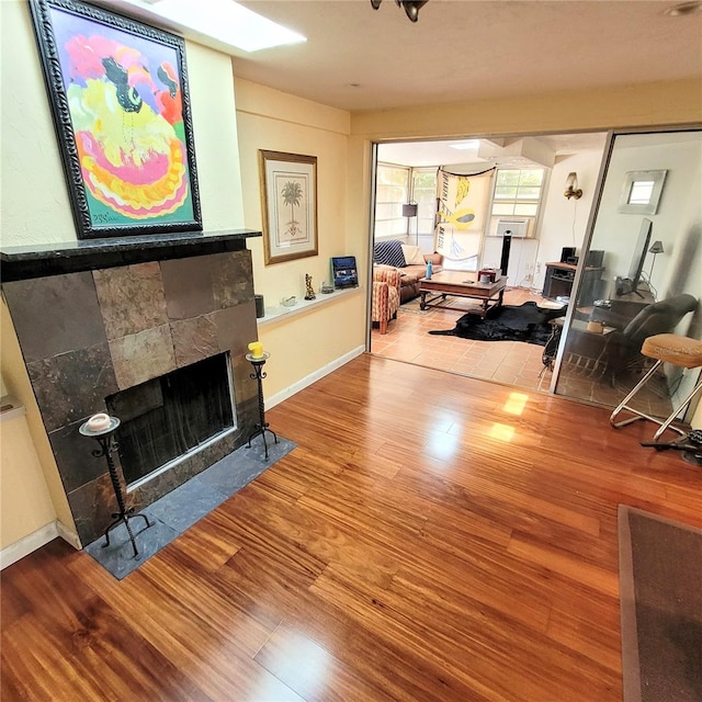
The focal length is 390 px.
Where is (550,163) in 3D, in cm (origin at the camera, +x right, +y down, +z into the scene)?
(340, -319, 664)

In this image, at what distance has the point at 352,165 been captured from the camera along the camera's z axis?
12.3 ft

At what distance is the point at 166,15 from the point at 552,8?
1641mm

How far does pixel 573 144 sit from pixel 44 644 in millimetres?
7352

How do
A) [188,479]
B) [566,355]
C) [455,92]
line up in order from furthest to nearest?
[566,355] > [455,92] > [188,479]

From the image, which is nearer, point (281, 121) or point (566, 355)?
point (281, 121)

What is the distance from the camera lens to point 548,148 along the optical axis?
603 centimetres

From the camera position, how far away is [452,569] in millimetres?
1824

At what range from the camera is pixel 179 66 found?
6.38ft

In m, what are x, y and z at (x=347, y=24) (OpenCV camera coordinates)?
(-0.02, -1.42, 1.69)

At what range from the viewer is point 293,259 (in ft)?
10.9

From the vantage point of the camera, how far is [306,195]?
3.32 m

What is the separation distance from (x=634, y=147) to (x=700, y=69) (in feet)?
2.00

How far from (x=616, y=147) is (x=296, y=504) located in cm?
330

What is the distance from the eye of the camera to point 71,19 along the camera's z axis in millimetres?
1534

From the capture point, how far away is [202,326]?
89.8 inches

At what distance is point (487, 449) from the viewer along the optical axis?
272 centimetres

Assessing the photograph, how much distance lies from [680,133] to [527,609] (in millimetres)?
3130

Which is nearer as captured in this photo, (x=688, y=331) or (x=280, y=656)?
(x=280, y=656)

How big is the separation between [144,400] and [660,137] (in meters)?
3.77

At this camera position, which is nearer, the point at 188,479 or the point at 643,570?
the point at 643,570

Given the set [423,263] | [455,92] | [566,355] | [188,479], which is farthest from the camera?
[423,263]

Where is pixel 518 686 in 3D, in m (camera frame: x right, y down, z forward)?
(0.60, 1.20, 1.39)
